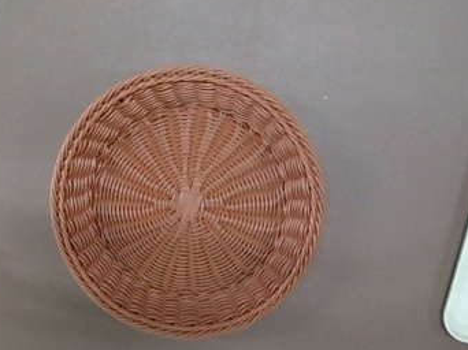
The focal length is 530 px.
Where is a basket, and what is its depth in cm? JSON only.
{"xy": [188, 196], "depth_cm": 60.7}
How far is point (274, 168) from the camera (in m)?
0.595
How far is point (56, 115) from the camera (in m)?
0.612
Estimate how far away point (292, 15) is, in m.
0.576
